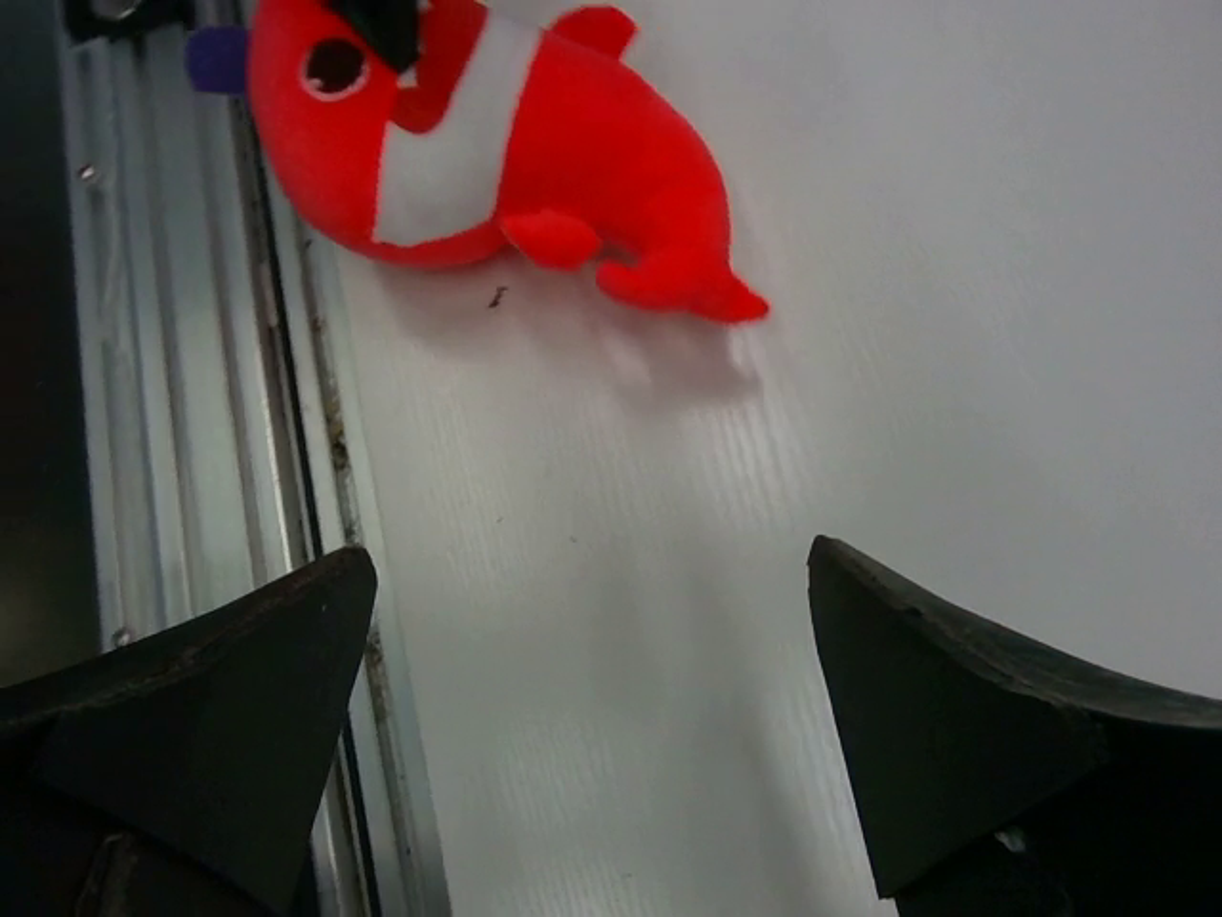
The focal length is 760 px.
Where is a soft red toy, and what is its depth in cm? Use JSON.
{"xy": [516, 134], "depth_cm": 26.4}
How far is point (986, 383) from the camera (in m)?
0.302
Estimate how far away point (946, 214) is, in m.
0.322
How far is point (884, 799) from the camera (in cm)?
10.8
